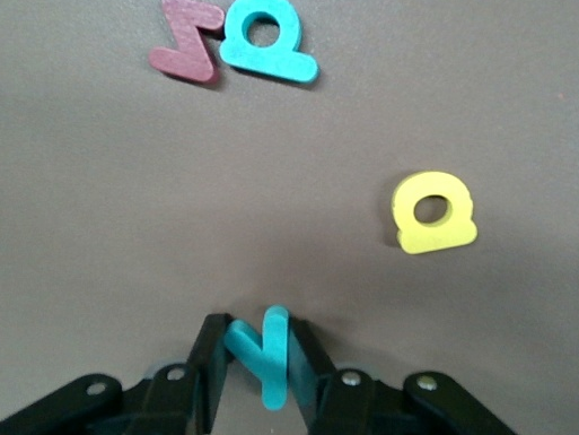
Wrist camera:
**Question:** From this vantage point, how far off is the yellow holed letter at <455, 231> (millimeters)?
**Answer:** 138 millimeters.

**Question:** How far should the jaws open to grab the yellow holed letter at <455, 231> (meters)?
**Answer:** 0.024 meters.

